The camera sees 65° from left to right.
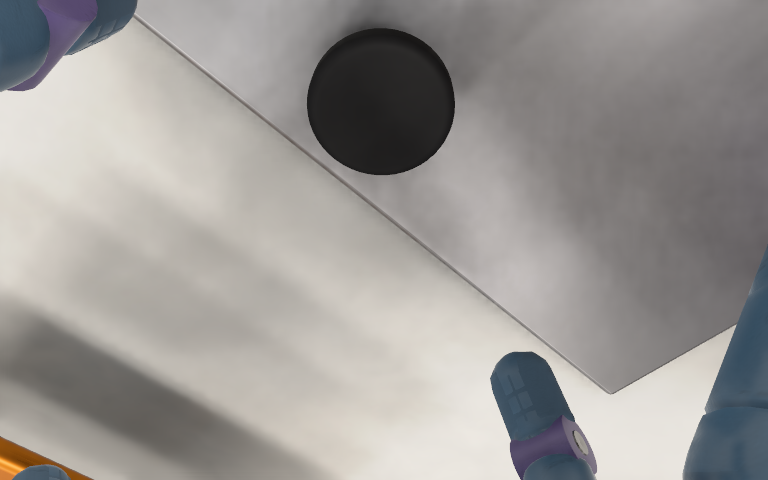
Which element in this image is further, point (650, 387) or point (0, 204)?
point (650, 387)

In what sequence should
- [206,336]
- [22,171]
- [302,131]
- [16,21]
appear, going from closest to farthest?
[16,21] < [302,131] < [22,171] < [206,336]

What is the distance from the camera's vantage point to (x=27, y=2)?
95 mm

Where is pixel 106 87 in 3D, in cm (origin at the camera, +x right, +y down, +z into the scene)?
(-12.2, -6.7, 26.3)

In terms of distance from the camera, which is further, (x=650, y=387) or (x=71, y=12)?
(x=650, y=387)

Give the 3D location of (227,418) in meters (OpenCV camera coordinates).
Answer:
(-0.102, 0.116, 0.390)

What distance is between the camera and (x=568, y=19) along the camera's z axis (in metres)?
0.23

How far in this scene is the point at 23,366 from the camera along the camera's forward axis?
367 mm

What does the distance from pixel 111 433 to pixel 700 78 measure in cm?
40.1

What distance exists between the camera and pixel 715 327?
321mm

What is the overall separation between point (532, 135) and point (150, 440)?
0.32m

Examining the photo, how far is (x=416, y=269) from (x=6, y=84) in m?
0.24

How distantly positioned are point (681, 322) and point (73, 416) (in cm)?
37.8

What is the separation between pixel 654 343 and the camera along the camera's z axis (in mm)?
329

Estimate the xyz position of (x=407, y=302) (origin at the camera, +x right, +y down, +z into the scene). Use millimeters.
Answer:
(13, 34, 328)

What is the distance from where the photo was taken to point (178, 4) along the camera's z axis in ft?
0.77

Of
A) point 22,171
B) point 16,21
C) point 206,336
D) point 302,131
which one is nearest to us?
point 16,21

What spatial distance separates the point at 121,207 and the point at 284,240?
82mm

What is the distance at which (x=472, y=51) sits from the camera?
241 mm

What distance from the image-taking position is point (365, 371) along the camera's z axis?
360mm

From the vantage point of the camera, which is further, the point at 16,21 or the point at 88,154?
the point at 88,154

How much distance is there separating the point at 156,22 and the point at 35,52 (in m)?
0.15

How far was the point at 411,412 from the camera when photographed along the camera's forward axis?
1.249ft
